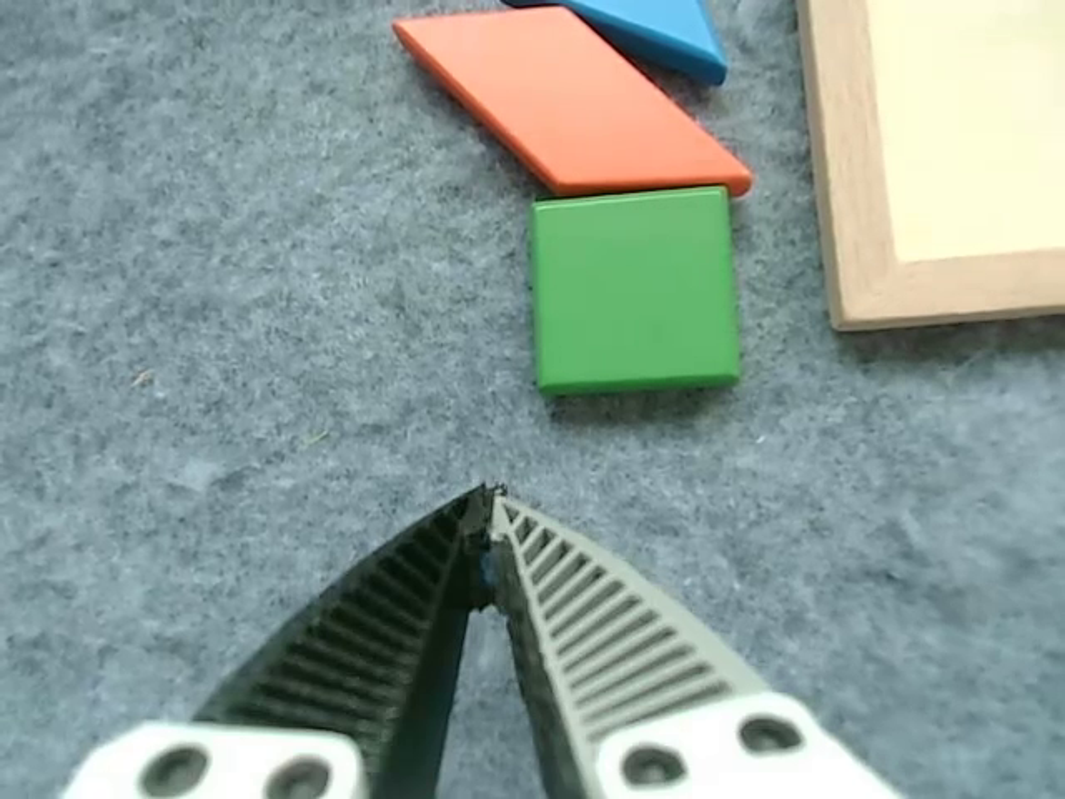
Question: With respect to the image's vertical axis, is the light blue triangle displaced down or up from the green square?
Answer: up

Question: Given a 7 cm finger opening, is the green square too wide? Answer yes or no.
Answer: no

